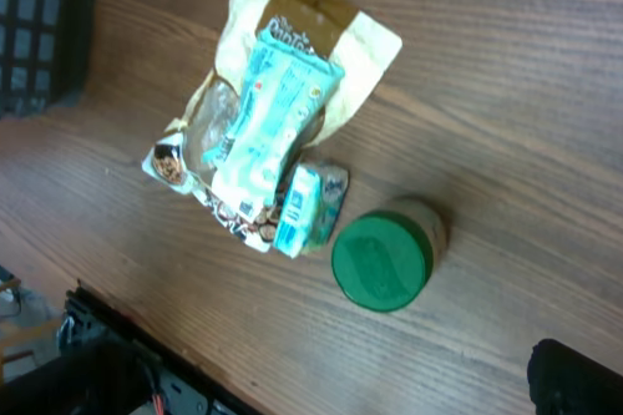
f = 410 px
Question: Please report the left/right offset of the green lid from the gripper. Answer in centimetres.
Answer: right 2.9 centimeters

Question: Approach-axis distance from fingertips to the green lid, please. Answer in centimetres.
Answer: about 15.4 centimeters

